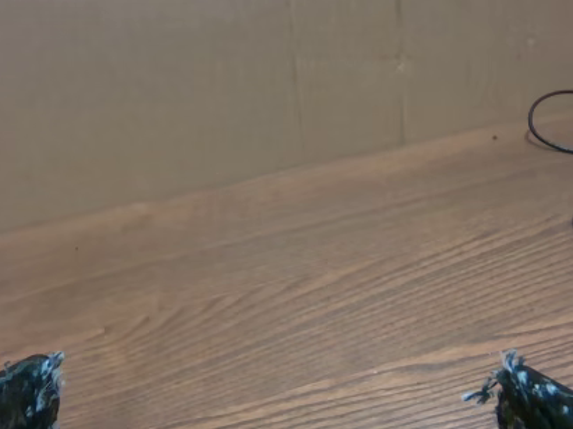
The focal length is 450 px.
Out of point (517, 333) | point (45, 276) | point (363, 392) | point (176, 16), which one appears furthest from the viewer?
point (176, 16)

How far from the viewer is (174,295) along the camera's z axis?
416mm

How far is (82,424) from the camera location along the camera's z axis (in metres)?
0.303

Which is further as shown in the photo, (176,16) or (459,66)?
(459,66)

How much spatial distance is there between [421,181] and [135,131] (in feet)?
1.190

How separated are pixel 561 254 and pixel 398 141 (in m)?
0.316

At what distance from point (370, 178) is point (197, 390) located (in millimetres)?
350

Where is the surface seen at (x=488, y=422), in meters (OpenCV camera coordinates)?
(0.119, 0.122, 0.262)

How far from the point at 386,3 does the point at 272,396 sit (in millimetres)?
497

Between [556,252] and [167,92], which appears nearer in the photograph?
[556,252]

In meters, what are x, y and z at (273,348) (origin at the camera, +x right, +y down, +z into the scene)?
(-0.009, 0.101, 0.339)

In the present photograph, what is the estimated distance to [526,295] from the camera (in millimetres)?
351

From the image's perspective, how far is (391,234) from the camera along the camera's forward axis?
45.4cm

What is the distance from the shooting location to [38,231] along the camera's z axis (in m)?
0.580

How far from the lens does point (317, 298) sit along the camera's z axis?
383 mm

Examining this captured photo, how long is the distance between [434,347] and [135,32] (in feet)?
1.535

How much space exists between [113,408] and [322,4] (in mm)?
496

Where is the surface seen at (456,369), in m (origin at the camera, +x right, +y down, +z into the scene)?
(0.113, 0.104, 0.299)

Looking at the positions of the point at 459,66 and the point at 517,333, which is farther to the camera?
the point at 459,66

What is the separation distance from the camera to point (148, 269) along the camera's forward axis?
461 millimetres

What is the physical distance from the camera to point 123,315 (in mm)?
402

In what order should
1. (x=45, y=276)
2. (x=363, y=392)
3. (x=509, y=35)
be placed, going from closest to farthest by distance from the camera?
(x=363, y=392)
(x=45, y=276)
(x=509, y=35)

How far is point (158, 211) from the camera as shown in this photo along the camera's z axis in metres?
0.579
